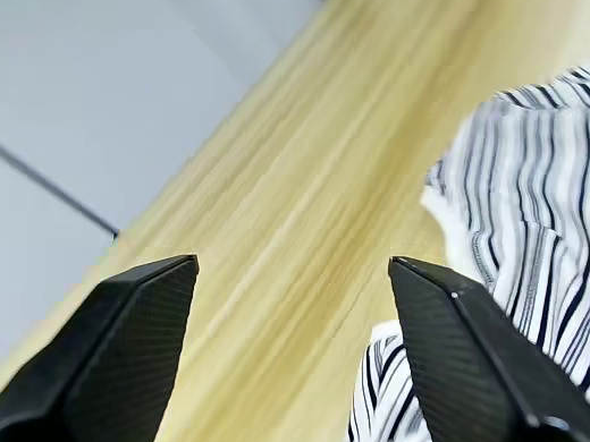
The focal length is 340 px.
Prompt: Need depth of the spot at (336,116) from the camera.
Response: 51.6 cm.

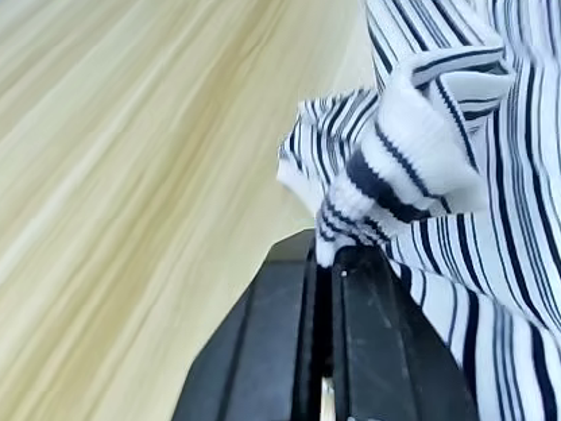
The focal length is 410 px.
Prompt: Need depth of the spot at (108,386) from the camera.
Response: 23.5 cm.

